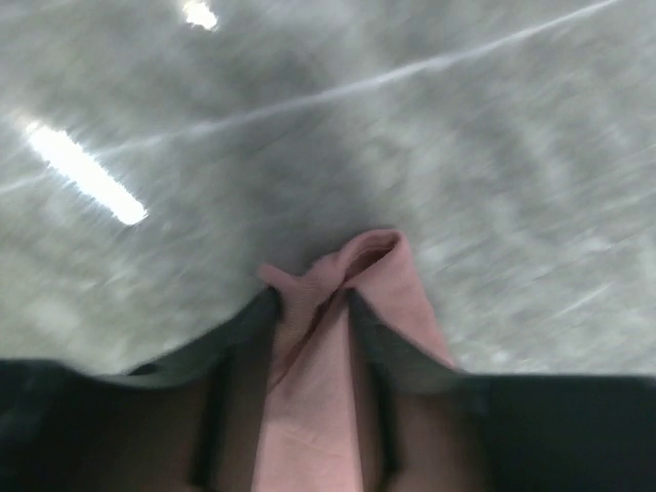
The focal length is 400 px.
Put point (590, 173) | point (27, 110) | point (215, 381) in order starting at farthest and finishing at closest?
1. point (590, 173)
2. point (27, 110)
3. point (215, 381)

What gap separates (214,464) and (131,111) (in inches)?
3.95

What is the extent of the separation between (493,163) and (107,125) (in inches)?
5.18

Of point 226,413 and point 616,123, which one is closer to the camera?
point 226,413

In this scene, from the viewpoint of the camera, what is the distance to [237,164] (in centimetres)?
13.1

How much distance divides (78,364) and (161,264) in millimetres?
53

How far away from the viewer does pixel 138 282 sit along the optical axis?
0.461ft

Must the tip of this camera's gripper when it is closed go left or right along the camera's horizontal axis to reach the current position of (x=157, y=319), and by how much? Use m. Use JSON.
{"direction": "left", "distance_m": 0.057}

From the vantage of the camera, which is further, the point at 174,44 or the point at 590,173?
the point at 590,173

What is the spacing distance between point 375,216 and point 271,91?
57 mm

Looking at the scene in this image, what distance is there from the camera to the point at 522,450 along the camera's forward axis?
30 millimetres

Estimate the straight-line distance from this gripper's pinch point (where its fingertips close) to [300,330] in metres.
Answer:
0.016

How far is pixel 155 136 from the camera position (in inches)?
4.82

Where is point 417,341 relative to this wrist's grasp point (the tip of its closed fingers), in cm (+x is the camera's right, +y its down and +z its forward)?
(4.5, 2.2, 2.3)

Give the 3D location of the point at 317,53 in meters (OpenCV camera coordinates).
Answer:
(-0.003, -0.060, 0.122)

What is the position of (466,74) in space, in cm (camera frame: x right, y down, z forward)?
(4.7, -5.9, 13.4)

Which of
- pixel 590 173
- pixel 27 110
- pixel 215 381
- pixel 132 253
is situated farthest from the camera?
pixel 590 173

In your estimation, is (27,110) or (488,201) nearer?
(27,110)

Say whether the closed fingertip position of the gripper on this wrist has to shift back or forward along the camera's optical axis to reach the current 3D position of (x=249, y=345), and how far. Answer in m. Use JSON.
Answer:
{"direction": "back", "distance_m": 0.058}

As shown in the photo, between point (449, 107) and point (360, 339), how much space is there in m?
0.088

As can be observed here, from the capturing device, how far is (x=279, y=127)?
5.07 inches

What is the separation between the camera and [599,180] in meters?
0.162

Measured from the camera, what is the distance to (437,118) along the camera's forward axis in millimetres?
138

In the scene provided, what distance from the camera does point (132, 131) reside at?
4.75 inches

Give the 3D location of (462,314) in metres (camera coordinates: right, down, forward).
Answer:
(0.060, 0.029, 0.176)

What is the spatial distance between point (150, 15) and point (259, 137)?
44 mm

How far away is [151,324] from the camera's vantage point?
0.148m
